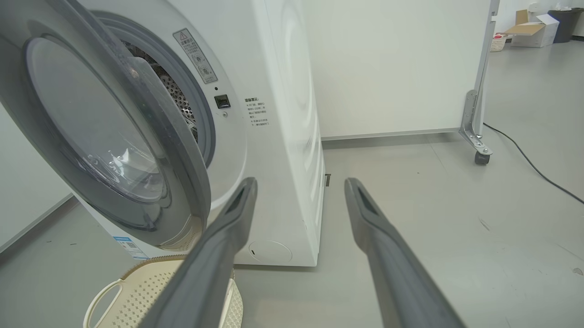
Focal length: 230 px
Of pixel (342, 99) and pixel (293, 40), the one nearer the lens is pixel (293, 40).
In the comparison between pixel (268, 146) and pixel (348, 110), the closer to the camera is pixel (268, 146).
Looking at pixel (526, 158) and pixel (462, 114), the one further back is pixel (462, 114).
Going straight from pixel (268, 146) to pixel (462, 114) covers 81 centimeters.
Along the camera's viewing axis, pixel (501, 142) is 76 centimeters out.
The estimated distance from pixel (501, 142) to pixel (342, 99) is 57 centimeters.
